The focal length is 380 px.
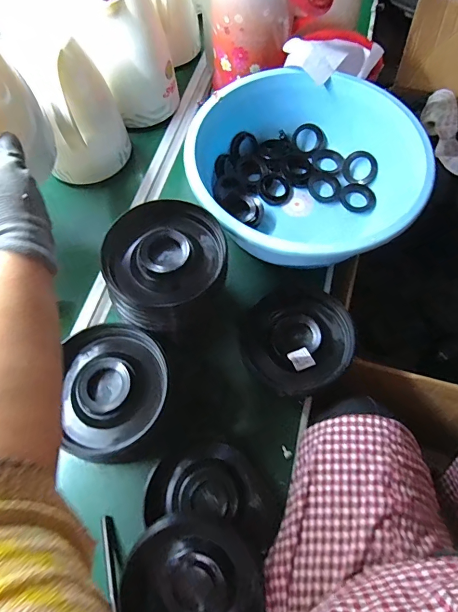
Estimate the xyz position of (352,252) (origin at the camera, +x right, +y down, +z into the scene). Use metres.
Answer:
(0.171, -0.074, 0.522)

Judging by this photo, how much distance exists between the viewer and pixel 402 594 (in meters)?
0.305

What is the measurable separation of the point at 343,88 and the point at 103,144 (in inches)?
17.22

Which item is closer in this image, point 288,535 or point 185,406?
point 288,535

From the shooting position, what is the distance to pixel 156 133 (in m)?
0.798

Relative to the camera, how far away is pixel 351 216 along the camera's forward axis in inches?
27.03

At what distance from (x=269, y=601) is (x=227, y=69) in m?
0.852

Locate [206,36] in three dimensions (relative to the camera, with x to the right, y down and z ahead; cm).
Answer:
(-4.9, -58.9, 80.4)

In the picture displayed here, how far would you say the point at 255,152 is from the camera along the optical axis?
71.6 cm

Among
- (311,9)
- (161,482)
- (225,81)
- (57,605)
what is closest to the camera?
(57,605)

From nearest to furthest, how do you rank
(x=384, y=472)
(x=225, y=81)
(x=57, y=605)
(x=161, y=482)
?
(x=57, y=605) < (x=384, y=472) < (x=161, y=482) < (x=225, y=81)

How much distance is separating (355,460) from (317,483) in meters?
0.052

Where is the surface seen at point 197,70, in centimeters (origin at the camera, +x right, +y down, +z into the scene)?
(-7.0, -53.1, 83.6)

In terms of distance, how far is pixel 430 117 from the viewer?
0.802 m

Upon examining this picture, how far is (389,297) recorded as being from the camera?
0.840 m

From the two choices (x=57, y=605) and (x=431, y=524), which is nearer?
(x=57, y=605)

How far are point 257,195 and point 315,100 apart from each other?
7.98 inches

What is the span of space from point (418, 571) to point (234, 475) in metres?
0.237

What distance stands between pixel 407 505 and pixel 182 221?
17.13 inches

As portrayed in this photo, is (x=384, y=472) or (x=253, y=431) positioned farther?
(x=253, y=431)

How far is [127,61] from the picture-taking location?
0.659 meters

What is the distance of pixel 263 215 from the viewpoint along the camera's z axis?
26.37 inches

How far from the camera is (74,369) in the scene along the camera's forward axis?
1.649 ft
